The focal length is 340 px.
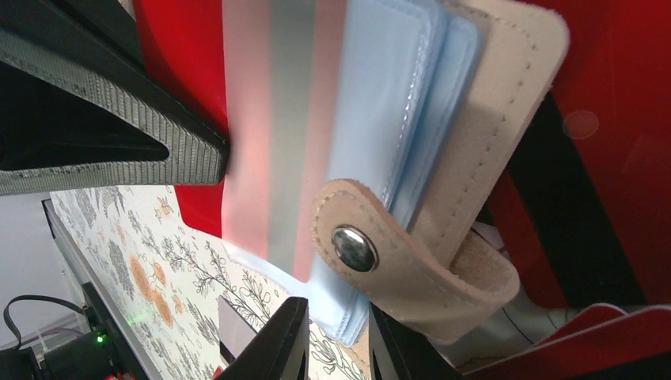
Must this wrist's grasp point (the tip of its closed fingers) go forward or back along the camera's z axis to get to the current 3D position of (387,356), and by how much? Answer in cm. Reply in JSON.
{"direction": "back", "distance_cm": 3.0}

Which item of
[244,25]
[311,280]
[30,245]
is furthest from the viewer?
[30,245]

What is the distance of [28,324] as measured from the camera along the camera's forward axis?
2.098 feet

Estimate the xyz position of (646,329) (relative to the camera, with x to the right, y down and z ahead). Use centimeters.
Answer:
(5.0, 2.2, 5.5)

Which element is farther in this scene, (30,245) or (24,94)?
(30,245)

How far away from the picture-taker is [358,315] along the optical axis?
0.096 m

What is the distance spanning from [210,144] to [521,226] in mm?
78

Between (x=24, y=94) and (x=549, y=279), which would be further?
(x=24, y=94)

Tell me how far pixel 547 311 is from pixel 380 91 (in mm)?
55

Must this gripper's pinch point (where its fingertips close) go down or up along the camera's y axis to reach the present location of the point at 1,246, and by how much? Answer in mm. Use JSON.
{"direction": "down", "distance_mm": 54}

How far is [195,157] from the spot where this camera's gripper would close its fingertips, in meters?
0.061

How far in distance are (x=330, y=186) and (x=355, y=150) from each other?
1.5cm

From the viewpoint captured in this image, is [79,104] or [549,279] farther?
[79,104]

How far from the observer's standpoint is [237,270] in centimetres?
15.5

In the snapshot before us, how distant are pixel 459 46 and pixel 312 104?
3.5cm

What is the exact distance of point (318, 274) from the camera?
10.0 centimetres

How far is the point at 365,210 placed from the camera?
2.35 inches

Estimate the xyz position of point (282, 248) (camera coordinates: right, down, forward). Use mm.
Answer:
(-17, 17, 107)

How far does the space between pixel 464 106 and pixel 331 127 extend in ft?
0.100

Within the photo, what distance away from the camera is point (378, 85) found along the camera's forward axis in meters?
0.065

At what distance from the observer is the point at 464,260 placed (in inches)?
2.76

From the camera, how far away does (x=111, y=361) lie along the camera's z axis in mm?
393

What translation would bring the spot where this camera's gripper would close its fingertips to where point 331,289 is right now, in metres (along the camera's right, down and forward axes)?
(-0.003, -0.006, 0.003)

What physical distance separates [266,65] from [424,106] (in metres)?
0.042

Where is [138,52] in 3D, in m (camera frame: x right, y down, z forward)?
(-0.054, -0.038, 0.091)

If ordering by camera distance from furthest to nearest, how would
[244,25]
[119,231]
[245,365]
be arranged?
[119,231] → [244,25] → [245,365]

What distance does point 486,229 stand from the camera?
0.069 metres
